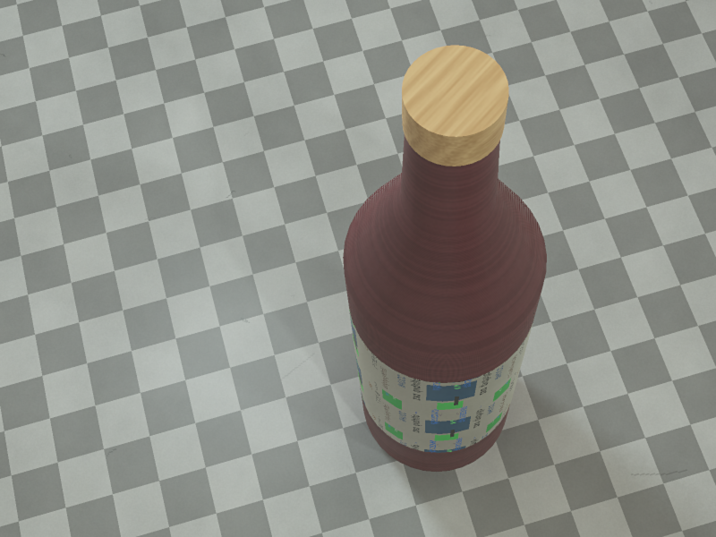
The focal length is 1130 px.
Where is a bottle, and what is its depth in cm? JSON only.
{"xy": [444, 271], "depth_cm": 38.0}
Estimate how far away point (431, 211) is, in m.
0.36
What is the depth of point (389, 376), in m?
0.46
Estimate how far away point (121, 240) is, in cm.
63.8
